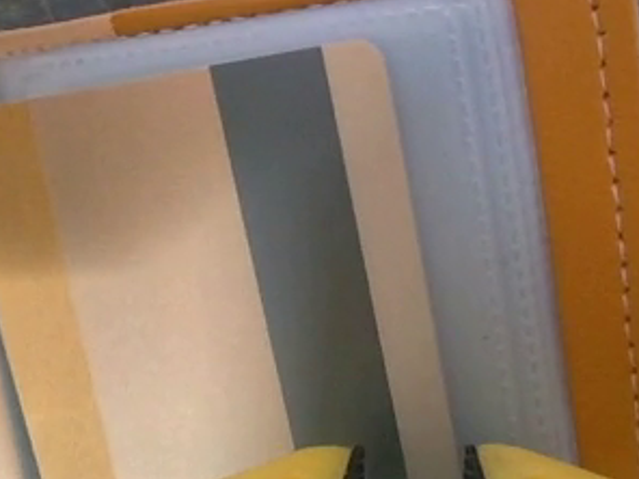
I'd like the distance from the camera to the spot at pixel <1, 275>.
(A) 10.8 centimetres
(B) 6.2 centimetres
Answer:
(A) 10.8 centimetres
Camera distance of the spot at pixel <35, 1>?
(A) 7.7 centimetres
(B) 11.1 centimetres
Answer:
(B) 11.1 centimetres
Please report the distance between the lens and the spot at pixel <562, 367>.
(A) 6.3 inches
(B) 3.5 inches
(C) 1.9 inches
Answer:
(B) 3.5 inches
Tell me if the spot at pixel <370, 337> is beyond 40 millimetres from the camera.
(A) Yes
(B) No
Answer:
(A) Yes
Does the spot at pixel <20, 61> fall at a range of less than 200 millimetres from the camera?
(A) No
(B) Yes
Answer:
(B) Yes
